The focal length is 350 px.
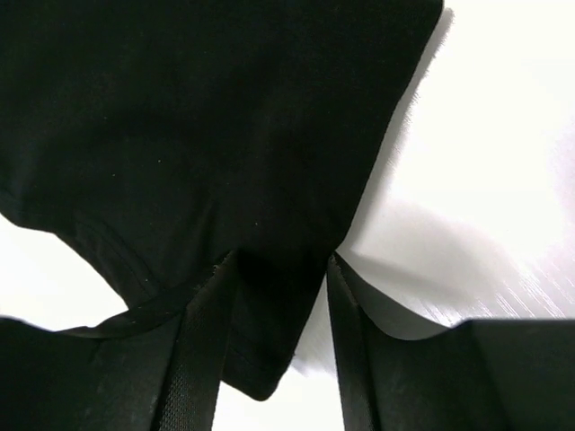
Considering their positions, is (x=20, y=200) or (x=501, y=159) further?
(x=20, y=200)

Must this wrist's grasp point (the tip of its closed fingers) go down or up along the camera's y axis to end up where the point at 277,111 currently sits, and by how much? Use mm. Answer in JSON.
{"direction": "up", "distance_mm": 57}

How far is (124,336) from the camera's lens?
0.197 ft

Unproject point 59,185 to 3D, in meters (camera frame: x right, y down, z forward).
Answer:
(-0.133, -0.016, 0.197)

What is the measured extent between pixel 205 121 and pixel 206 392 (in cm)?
10.5

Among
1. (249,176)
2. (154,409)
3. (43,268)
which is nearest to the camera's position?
(154,409)

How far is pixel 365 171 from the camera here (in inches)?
5.06

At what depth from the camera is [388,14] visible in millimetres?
110

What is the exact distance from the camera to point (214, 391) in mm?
107

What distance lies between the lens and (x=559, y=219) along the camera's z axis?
0.107 meters

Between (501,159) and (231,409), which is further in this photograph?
(231,409)

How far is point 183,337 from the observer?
0.077 metres

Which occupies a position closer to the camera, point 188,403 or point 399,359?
point 399,359

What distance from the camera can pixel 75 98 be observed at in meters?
0.176

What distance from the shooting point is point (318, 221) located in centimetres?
14.0

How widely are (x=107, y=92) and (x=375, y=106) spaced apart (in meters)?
0.127

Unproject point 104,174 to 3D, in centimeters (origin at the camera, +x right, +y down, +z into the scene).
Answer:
(-10.1, -2.0, 18.4)

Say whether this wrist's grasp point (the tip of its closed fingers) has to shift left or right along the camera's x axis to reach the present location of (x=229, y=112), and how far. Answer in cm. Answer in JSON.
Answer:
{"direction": "left", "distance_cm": 2.1}

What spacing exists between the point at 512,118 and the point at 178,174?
0.442 ft

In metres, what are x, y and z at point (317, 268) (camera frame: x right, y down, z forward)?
(0.009, 0.023, 0.148)

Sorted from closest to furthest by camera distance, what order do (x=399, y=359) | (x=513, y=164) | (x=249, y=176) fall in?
(x=399, y=359) < (x=513, y=164) < (x=249, y=176)

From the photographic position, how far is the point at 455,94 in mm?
111

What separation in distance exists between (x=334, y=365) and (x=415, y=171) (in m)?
0.099

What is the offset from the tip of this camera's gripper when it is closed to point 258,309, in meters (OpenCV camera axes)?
(-0.011, 0.025, 0.013)

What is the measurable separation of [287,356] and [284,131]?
103 mm

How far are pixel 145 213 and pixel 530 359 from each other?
0.177 meters

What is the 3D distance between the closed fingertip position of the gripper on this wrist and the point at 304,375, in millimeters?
68
